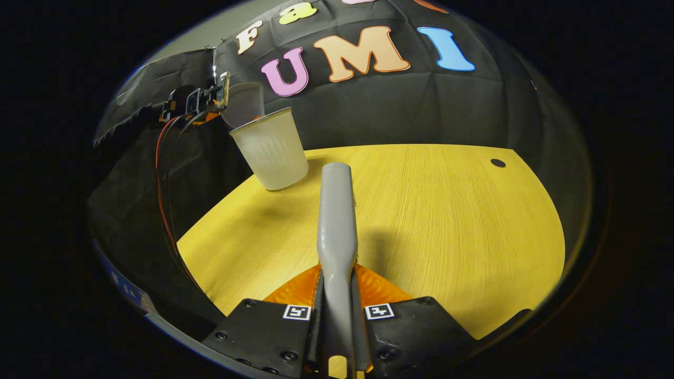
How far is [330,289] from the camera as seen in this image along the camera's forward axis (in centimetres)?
8.7

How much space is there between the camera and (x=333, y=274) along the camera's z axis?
94mm

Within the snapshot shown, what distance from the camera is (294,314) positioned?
5.4 centimetres

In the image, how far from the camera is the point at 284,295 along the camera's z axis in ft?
0.248

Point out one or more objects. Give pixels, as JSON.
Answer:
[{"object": "translucent white garbage bin", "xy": [271, 149]}, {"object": "small broom", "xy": [337, 211]}, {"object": "dustpan", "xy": [244, 101]}]

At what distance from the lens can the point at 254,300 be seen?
61 millimetres

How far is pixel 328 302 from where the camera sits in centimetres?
7.9
